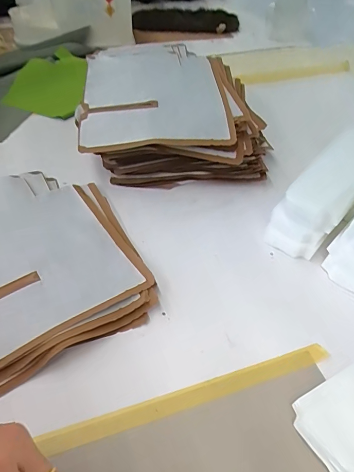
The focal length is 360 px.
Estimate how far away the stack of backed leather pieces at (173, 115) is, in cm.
53.1
